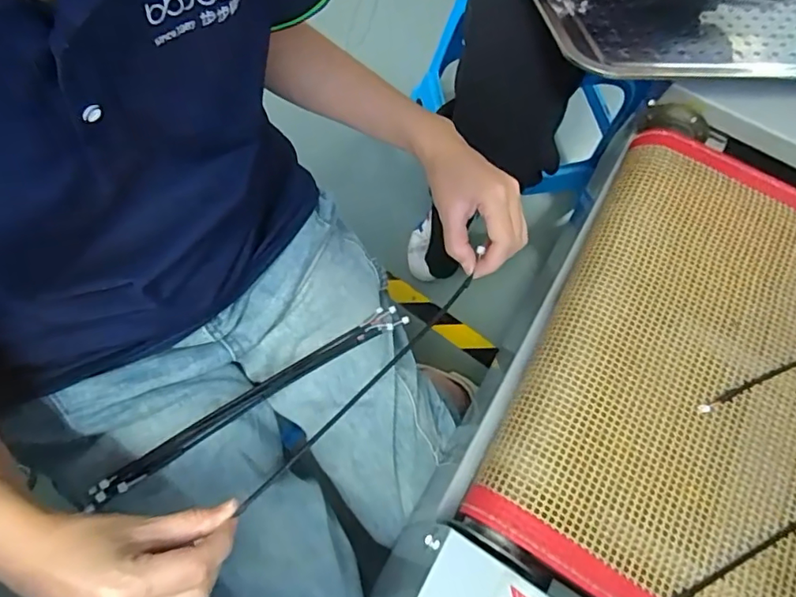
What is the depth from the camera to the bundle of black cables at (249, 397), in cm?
46.5
